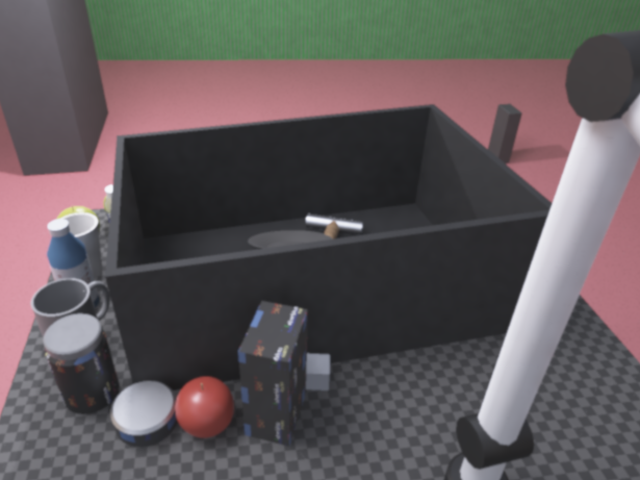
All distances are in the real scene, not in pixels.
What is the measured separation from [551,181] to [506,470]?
2206 millimetres

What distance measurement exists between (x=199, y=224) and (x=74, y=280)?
32.2cm

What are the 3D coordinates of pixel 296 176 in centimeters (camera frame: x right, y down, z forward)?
(-4.9, -12.5, 105.4)

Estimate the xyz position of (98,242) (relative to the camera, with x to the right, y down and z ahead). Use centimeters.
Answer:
(-39.2, 0.4, 91.7)

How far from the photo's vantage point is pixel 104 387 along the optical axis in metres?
0.697

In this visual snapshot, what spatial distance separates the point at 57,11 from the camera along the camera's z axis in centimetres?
228.4

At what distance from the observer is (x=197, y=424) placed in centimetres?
65.2

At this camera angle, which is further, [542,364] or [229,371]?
[229,371]

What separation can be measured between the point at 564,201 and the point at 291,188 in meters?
0.707

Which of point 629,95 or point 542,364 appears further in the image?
point 542,364

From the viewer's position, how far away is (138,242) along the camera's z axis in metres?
0.937

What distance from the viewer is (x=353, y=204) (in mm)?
1132

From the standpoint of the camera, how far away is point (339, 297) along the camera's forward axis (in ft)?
2.393

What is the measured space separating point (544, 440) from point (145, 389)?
525 millimetres

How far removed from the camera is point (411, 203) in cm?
117.2

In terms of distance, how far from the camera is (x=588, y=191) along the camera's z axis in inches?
15.25

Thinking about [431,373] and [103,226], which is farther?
[103,226]

